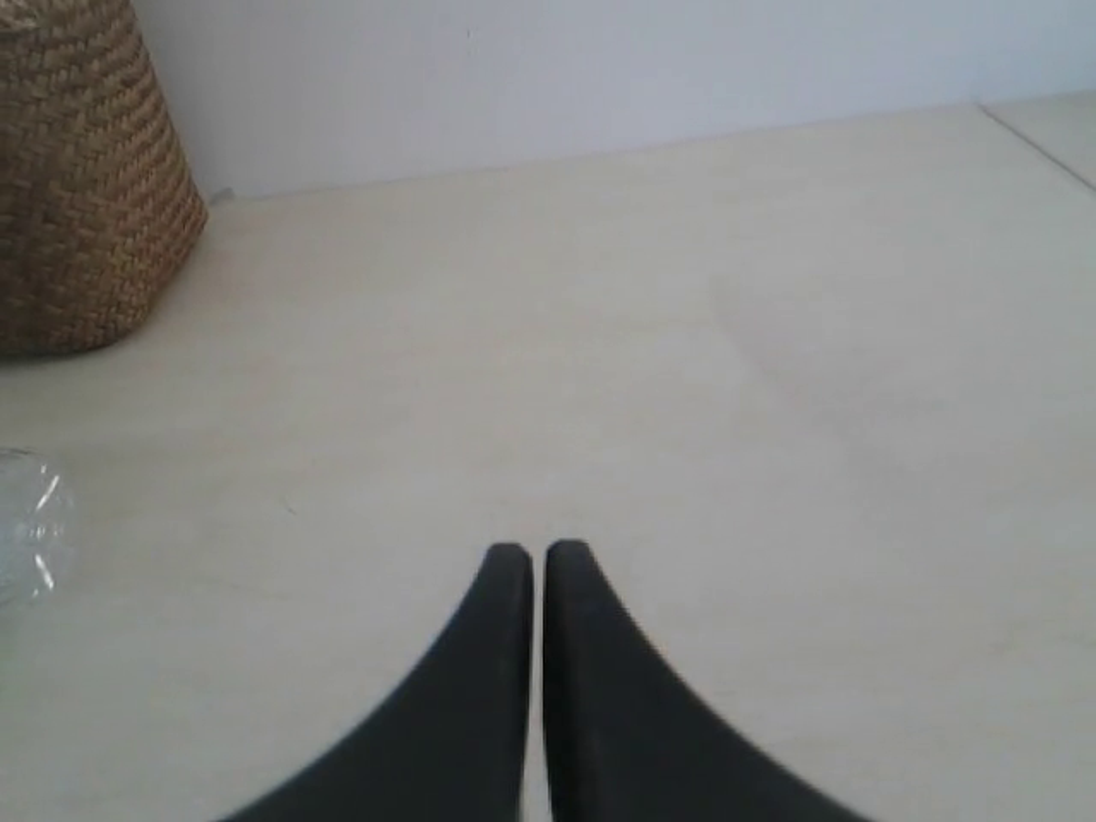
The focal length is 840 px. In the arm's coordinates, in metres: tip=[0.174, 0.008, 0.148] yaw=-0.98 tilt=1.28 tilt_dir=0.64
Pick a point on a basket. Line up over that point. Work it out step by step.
Basket: pixel (77, 189)
Going straight down, the gripper lands: below the image
Gap right in the image ≈ -0.252 m
Gap up in the image ≈ 0.337 m
Image right, in the arm's axes = (cos(yaw), sin(yaw)) = (cos(-0.98), sin(-0.98)) = (0.557, -0.830)
Image up, in the arm's axes = (-sin(yaw), cos(yaw)) = (0.830, 0.557)
Move = gap right · image right + gap up · image up = -0.252 · (0.557, -0.830) + 0.337 · (0.830, 0.557) = (0.139, 0.397) m
Target = tip + move = (0.174, 0.008) + (0.139, 0.397) = (0.313, 0.405) m
Length of the move = √(0.139² + 0.397²) = 0.421 m
Lined up before the move (within 0.02 m)? 0.421 ≥ 0.02, so no
